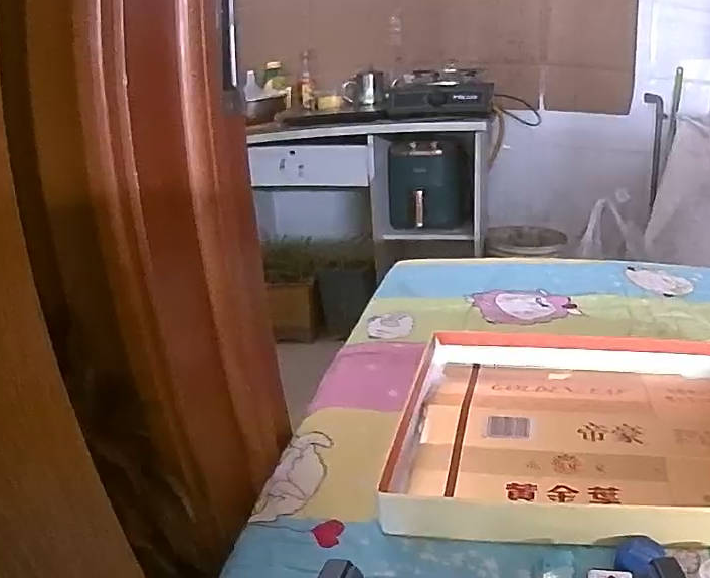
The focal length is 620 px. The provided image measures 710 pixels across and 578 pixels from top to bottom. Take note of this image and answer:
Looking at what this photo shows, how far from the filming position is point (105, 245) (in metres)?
0.31

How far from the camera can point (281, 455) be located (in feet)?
1.49

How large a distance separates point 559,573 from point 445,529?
7.5cm

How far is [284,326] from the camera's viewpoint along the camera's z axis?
7.134ft

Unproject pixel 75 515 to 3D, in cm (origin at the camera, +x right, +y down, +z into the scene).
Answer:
(-13.5, 9.5, 25.4)

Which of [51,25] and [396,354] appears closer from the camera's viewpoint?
[51,25]

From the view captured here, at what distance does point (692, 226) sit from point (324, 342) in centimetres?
126.8

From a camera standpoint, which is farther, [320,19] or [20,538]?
[320,19]

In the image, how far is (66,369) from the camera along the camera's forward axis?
1.083 feet

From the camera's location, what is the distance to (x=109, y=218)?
306mm

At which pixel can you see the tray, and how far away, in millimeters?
(610, 519), 314 millimeters

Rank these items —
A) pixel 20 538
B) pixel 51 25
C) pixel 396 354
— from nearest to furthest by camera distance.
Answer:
pixel 20 538
pixel 51 25
pixel 396 354

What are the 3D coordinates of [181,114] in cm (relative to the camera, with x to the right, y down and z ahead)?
(-10.4, -10.3, 34.2)

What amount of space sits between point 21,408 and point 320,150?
1.73 m

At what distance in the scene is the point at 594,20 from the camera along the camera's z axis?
6.583 ft

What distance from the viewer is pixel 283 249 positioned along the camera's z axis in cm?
230.8

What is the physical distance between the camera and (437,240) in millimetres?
1996

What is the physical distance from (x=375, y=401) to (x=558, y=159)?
1.88m
